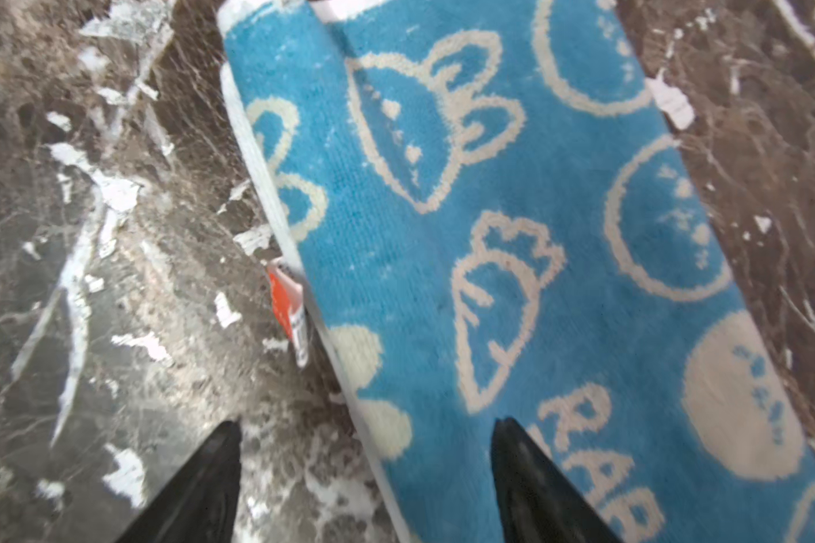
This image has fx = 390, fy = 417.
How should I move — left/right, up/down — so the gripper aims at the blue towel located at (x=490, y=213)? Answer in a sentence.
Shift it 4.4 centimetres to the right and 3.0 centimetres up.

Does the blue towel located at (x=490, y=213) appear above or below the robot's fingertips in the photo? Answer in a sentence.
In the photo, the blue towel located at (x=490, y=213) is above the robot's fingertips.

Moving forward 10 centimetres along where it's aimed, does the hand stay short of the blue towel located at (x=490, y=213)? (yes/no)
No

